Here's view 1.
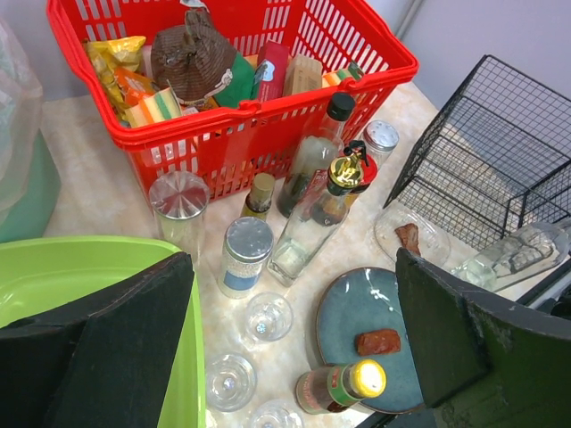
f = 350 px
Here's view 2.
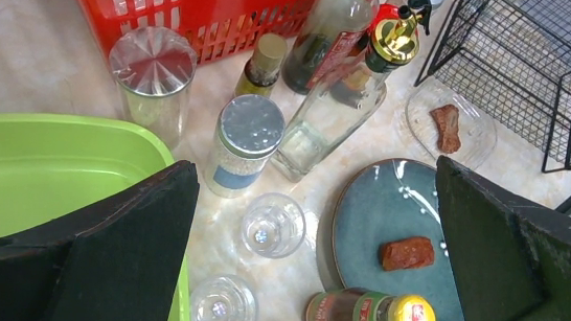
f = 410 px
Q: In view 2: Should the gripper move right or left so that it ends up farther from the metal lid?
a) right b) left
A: a) right
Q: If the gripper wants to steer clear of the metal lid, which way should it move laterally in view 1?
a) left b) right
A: b) right
